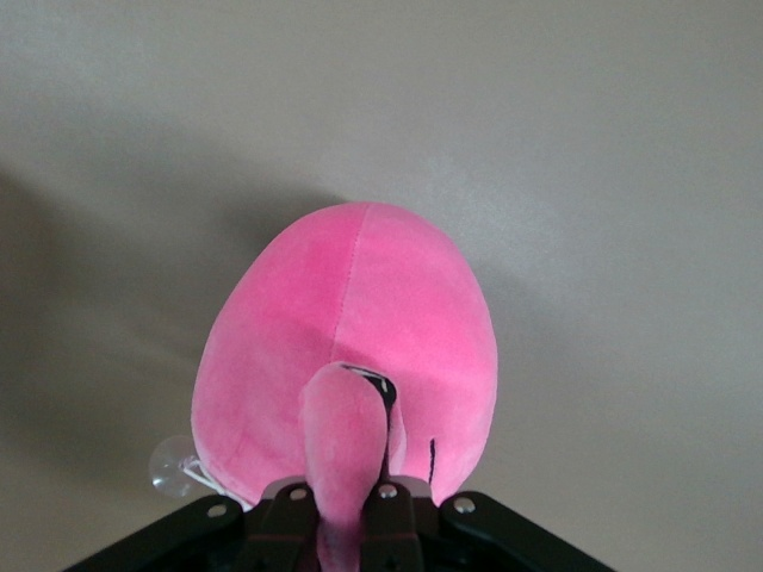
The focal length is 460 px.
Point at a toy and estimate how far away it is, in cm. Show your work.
Position in the image: (361, 285)
Edges: (252, 503), (457, 250)
Size in the image = √((457 - 252)² + (503 - 250)²) = 326 px
Physical size ≈ 13.3 cm
Distance from the camera = focal length · physical size / size in the image = 460 · 13.3 / 326 = 18.8 cm
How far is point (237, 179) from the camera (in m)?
0.359
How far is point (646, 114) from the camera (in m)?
0.354
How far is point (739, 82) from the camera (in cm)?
35.1
